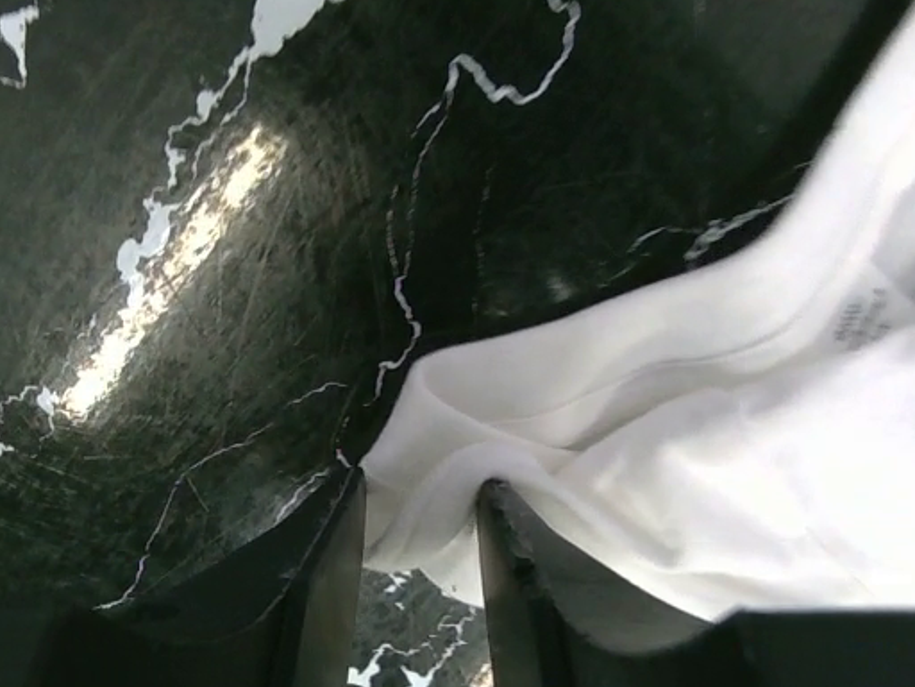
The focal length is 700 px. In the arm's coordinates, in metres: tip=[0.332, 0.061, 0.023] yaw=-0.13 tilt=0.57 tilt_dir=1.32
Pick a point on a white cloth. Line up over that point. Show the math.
White cloth: at (760, 430)
Spot straight below the gripper: (416, 481)
Error right in the image ≈ 0.074 m
Error up in the image ≈ 0.015 m
Image right, in the arm's axes = (cos(yaw), sin(yaw)) = (cos(-0.13), sin(-0.13)) = (0.992, -0.130)
Image up, in the arm's axes = (-sin(yaw), cos(yaw)) = (0.130, 0.992)
Move = error right × image right + error up × image up = 0.074 × (0.992, -0.130) + 0.015 × (0.130, 0.992) = (0.075, 0.005) m
New position = tip + move = (0.332, 0.061) + (0.075, 0.005) = (0.407, 0.066) m
Length of the move = √(0.075² + 0.005²) = 0.075 m
Lined up already (within 0.02 m)? 0.075 ≥ 0.02, so no
